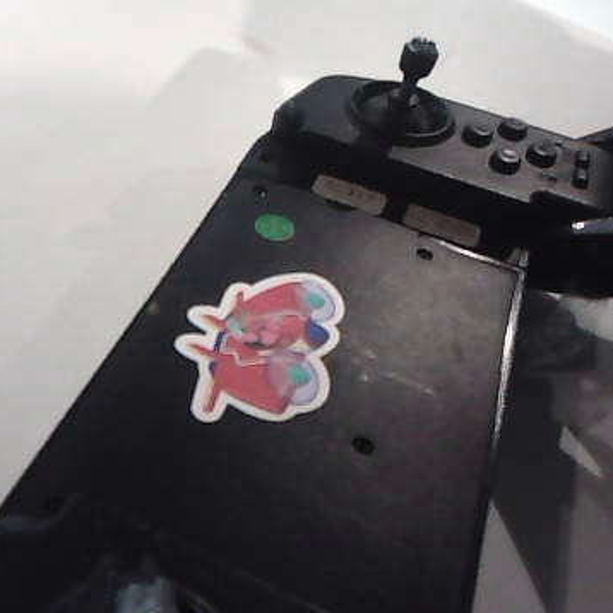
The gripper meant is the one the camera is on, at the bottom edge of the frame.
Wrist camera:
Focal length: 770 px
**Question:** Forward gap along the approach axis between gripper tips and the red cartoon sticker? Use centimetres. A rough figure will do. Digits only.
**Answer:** 7

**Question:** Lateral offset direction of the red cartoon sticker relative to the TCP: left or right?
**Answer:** right

